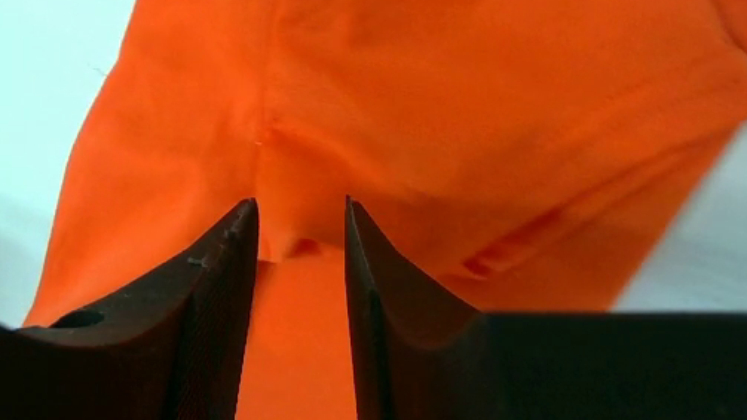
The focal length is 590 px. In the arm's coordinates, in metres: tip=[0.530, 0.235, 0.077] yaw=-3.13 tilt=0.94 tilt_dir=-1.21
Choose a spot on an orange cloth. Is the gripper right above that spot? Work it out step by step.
Orange cloth: at (481, 11)
Where the gripper would land: (344, 202)
Offset right in the picture ≈ 0.038 m
Offset up in the picture ≈ 0.057 m
Picture right, in the arm's axes = (cos(yaw), sin(yaw)) = (cos(-3.13), sin(-3.13)) = (-1.000, -0.012)
Picture up, in the arm's axes = (-sin(yaw), cos(yaw)) = (0.012, -1.000)
Move = offset right · picture right + offset up · picture up = 0.038 · (-1.000, -0.012) + 0.057 · (0.012, -1.000) = (-0.037, -0.057) m
Target = tip + move = (0.530, 0.235) + (-0.037, -0.057) = (0.493, 0.178) m
Length of the move = √((-0.037)² + (-0.057)²) = 0.068 m
Lined up (within 0.02 m)? 0.068 ≥ 0.02, so no
